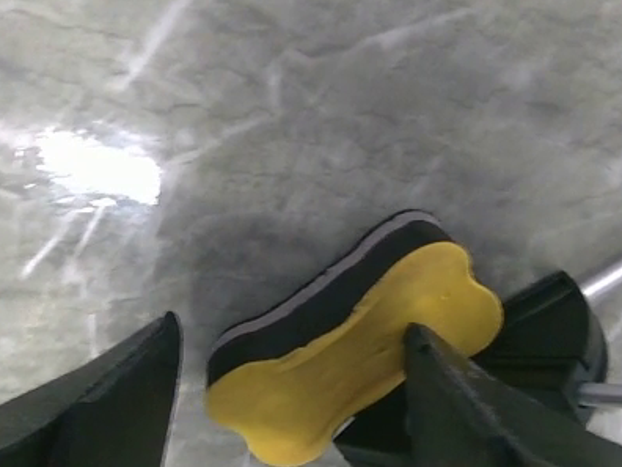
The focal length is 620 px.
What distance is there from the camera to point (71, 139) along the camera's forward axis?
0.15m

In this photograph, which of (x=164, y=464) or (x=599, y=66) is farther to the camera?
(x=164, y=464)

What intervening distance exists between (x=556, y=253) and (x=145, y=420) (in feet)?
0.36

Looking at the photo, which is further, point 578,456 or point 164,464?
point 164,464

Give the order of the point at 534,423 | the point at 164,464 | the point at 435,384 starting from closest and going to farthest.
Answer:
the point at 534,423 < the point at 435,384 < the point at 164,464

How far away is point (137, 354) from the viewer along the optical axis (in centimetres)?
11.6

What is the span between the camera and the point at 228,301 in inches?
6.39

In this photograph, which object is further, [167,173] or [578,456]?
[167,173]

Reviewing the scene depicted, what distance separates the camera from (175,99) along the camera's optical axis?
0.474ft

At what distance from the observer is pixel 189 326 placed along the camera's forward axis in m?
0.17

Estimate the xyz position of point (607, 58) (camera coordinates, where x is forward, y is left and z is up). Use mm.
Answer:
(144, -69, 41)

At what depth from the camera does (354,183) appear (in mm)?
153

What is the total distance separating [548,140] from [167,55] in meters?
0.09

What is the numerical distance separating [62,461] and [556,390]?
0.10 m

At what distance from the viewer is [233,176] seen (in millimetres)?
151

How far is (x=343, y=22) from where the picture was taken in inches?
5.50

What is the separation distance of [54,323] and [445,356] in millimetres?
105

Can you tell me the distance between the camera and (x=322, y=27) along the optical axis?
5.51 inches

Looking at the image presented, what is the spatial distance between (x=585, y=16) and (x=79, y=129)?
12.0cm

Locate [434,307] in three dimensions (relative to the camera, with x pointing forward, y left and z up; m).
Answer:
(0.140, -0.028, -0.017)

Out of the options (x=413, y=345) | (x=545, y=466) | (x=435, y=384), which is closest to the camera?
(x=545, y=466)

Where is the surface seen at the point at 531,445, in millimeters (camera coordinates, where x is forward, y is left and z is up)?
(75, -27, -26)

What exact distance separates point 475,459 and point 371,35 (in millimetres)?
95
